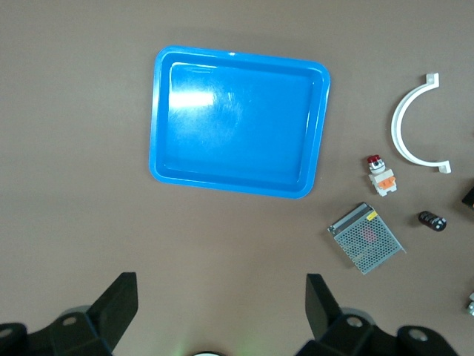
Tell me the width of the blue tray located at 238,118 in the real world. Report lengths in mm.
331 mm
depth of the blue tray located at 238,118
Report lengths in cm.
58.4 cm
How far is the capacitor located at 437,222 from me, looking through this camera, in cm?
56.0 cm
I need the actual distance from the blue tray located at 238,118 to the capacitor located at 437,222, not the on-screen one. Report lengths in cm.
44.5 cm
